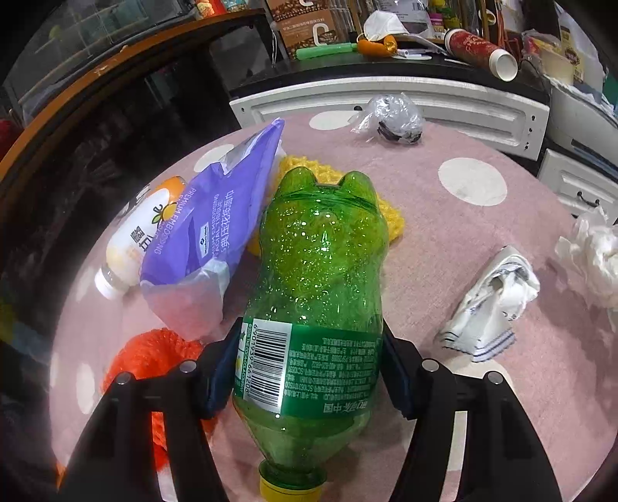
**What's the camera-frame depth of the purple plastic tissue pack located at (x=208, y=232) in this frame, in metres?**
0.115 m, roughly.

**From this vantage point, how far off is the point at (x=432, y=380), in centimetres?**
The point at (x=432, y=380) sits about 6.5 cm away.

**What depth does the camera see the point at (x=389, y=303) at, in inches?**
Somewhere near 5.3 in.

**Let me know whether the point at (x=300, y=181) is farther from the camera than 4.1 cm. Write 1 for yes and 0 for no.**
1

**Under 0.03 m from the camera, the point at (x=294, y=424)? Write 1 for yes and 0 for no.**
0

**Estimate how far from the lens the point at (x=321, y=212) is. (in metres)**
Looks like 0.089 m.

